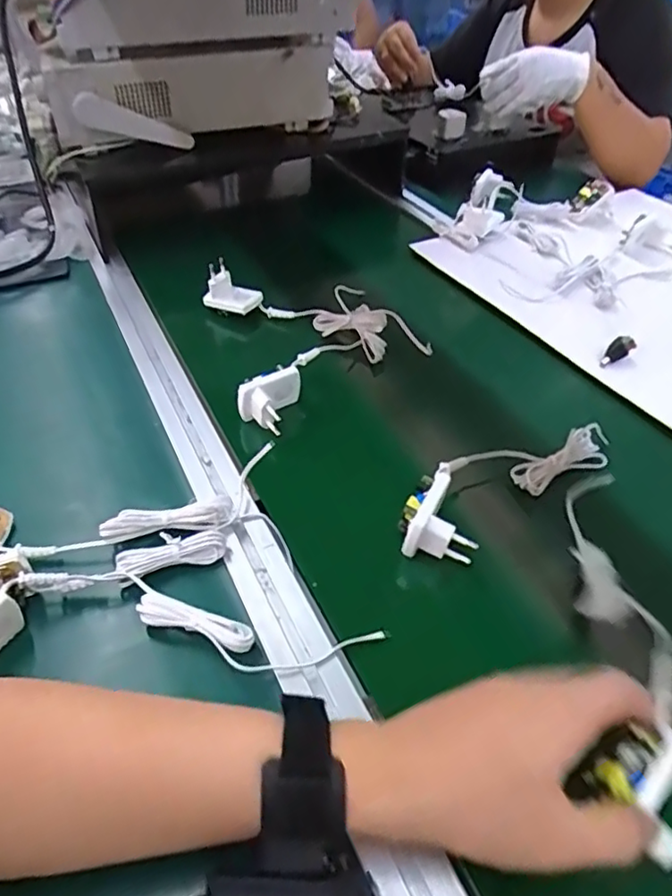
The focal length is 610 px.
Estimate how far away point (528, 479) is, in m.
0.45
